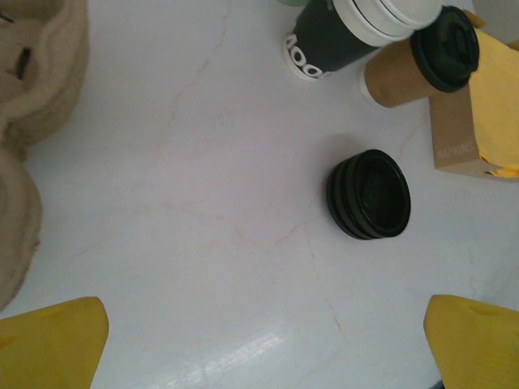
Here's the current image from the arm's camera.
If this photo were printed on thin paper and viewed from the back against a light, which side would the lid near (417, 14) be on, right or left?
Left
With pixel columns counted from the left edge, is the lid's column minus the centre column positive or negative?
Positive
Suppose the arm on whichever side of the frame is closer handles the cup. Is that the left-side arm?
No
